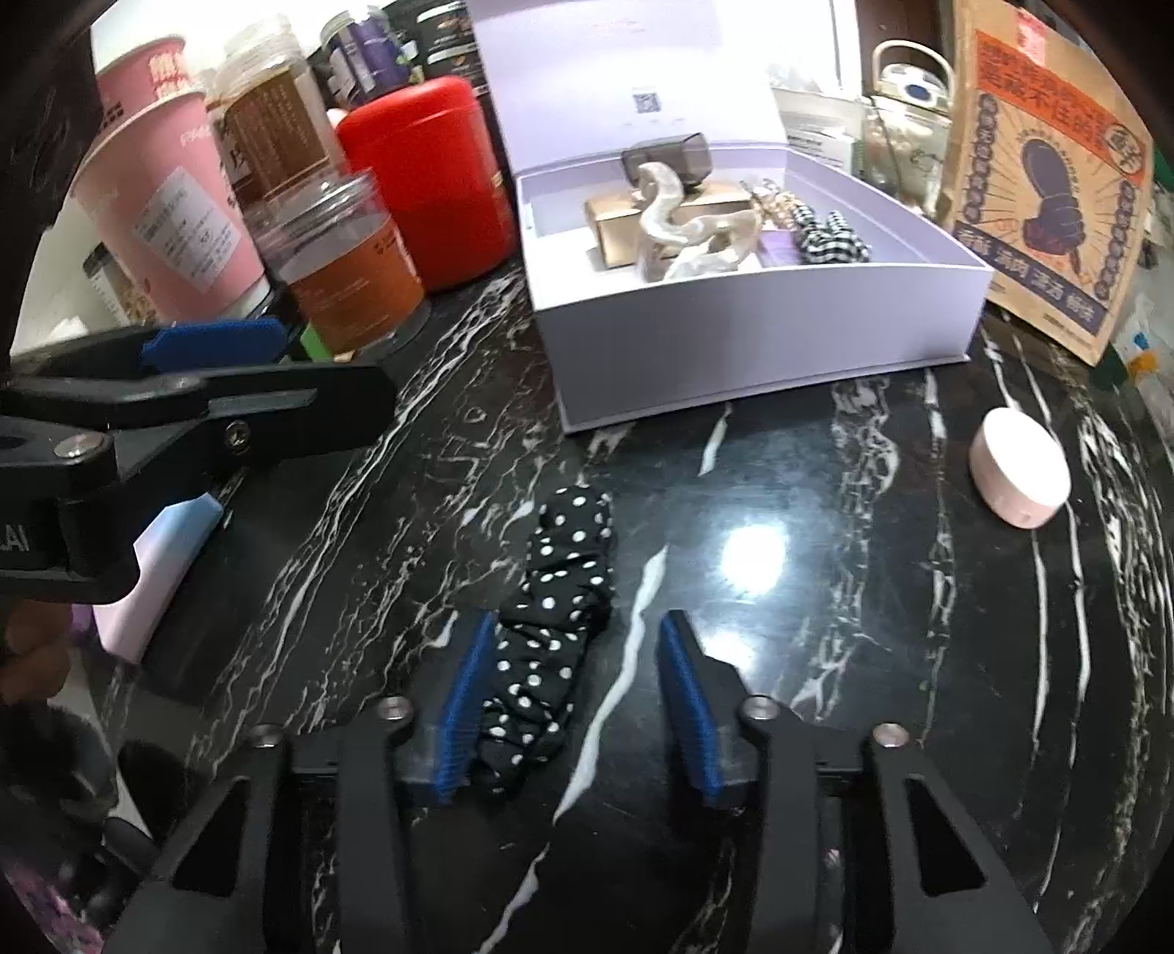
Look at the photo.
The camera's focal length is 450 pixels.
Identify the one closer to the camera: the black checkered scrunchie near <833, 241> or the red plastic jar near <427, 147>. the black checkered scrunchie
